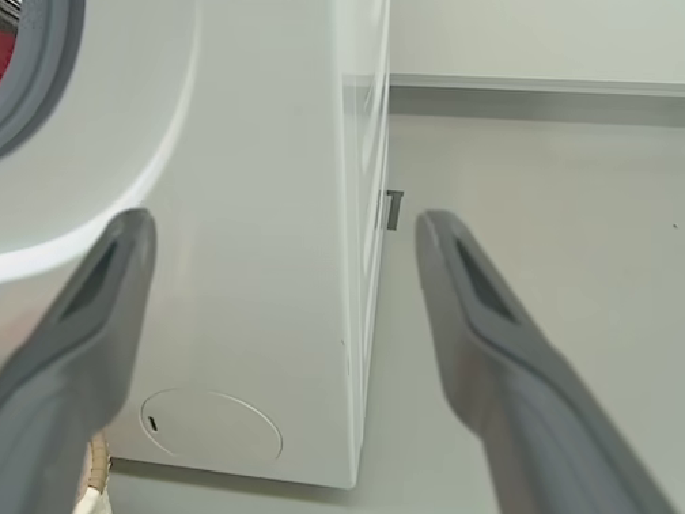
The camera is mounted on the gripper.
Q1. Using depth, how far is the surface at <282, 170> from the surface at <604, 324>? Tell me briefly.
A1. It's about 18.2 inches.

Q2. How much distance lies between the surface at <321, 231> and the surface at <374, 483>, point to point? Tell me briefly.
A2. About 10.8 inches.

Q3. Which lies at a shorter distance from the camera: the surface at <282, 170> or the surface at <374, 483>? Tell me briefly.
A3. That would be the surface at <282, 170>.

